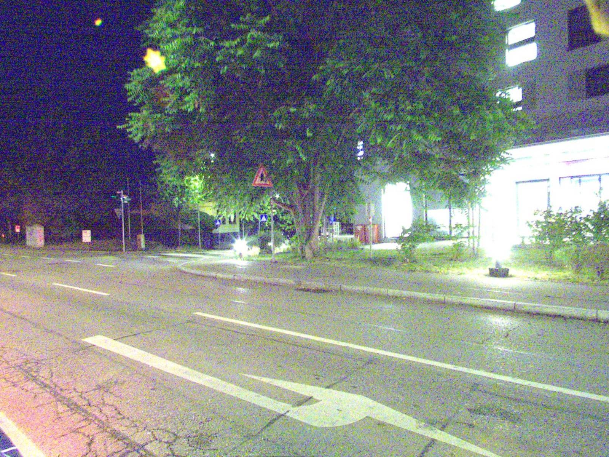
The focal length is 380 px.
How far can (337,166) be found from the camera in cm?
1051

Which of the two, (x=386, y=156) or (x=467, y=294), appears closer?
(x=467, y=294)

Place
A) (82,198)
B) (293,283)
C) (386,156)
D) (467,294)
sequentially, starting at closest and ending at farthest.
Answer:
(467,294) → (293,283) → (386,156) → (82,198)

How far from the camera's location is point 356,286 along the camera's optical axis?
825 centimetres

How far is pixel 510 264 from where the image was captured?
34.9 feet

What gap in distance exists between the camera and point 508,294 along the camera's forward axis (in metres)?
7.12

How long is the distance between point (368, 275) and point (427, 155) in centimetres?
496

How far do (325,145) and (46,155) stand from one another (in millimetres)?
26786

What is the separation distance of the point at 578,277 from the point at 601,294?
1.61m

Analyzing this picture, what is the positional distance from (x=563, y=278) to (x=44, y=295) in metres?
11.3

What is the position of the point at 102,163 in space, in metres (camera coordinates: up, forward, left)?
(5.33, 30.76, 16.94)

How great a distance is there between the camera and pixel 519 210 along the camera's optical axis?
19548 mm

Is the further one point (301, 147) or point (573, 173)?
point (573, 173)

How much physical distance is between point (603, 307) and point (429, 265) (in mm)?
4888

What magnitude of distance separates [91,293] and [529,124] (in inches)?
431

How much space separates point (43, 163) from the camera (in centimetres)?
2811

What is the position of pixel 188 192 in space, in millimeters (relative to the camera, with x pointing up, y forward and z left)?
(2808, 29613, 9194)

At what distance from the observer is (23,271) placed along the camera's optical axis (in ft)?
42.4

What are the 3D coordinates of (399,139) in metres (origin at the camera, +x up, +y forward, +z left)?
(1.90, 8.47, -2.08)

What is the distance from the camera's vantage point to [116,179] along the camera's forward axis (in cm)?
3116

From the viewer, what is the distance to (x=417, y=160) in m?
12.8

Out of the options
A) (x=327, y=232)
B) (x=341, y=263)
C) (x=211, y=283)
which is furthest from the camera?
(x=327, y=232)

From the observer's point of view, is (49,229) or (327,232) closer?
(327,232)
